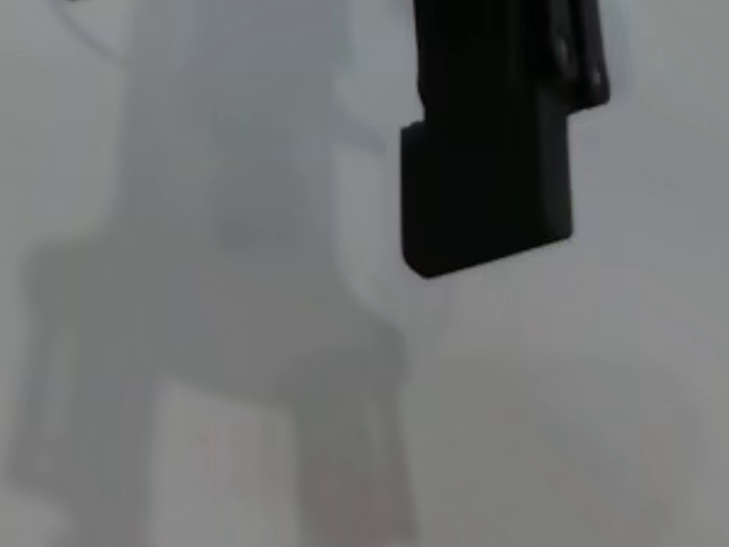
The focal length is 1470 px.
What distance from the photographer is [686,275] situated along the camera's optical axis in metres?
0.415

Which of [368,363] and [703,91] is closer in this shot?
[368,363]

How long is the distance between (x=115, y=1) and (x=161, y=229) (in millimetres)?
65

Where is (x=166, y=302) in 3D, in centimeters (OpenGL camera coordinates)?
(-4.3, -0.6, -31.7)

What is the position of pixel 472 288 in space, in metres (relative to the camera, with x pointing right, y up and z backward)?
(0.027, -0.004, -0.367)

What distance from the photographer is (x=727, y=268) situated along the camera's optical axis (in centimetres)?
42.8

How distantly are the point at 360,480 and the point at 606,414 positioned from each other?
0.080 m

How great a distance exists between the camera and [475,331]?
0.360 metres

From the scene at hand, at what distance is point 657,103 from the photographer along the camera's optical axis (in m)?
0.454

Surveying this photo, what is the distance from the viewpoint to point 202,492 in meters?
0.296

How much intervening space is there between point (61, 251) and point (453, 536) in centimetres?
10.5

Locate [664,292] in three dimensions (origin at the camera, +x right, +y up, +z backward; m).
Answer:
(0.082, -0.005, -0.406)

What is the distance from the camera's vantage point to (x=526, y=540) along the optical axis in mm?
331

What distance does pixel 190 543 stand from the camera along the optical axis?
0.288 metres

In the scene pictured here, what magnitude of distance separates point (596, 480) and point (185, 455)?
108mm

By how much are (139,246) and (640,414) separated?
0.449 ft

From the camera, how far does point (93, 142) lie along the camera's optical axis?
13.02 inches

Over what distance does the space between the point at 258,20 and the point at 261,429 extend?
0.391 feet

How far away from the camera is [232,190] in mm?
344

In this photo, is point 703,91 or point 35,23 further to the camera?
point 703,91

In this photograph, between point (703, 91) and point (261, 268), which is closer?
point (261, 268)
